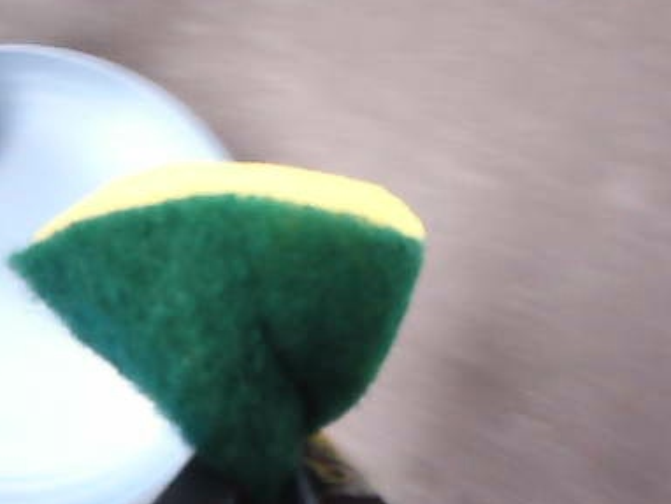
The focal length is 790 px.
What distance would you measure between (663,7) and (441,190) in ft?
0.611

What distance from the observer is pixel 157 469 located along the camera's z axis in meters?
0.325

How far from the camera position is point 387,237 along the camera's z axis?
106mm

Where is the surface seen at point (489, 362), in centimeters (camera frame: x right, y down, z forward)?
(7.1, 5.1, 37.2)

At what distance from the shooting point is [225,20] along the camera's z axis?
45.1 cm

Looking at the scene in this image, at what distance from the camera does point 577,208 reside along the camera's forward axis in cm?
41.7

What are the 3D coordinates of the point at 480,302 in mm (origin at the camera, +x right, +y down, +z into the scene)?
(69, 25, 386)

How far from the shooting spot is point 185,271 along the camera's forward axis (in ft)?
0.328

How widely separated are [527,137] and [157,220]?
1.182ft

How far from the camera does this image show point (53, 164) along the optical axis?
384mm

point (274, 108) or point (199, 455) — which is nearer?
point (199, 455)

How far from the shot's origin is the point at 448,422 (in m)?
0.356

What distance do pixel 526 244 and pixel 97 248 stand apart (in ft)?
1.075

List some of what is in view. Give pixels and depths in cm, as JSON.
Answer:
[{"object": "cloth", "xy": [234, 306], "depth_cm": 10.1}]

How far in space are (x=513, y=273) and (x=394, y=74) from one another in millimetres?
131

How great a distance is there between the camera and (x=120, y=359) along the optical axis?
0.101 m

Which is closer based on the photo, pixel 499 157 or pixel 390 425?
pixel 390 425

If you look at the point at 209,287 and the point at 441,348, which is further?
the point at 441,348
